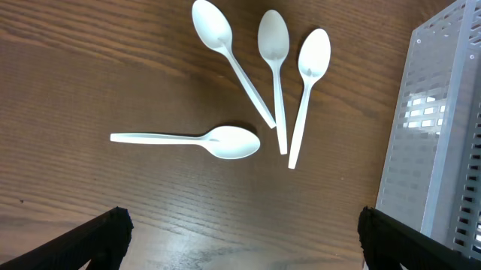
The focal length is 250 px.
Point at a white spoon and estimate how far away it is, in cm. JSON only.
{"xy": [231, 142], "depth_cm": 28.1}
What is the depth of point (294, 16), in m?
0.301
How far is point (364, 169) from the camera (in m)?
0.306
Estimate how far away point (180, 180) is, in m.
0.283
